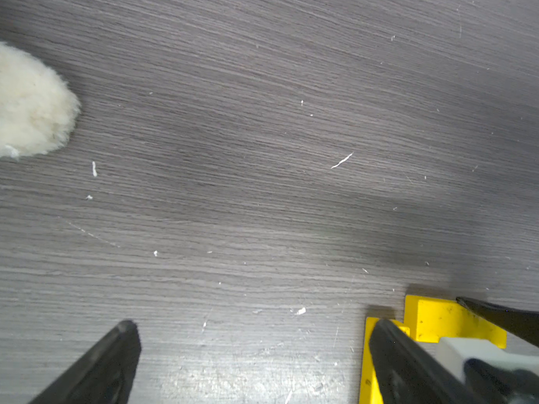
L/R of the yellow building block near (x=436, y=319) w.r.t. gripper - right
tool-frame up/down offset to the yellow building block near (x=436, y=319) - down: 88mm
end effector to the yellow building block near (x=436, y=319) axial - 76mm
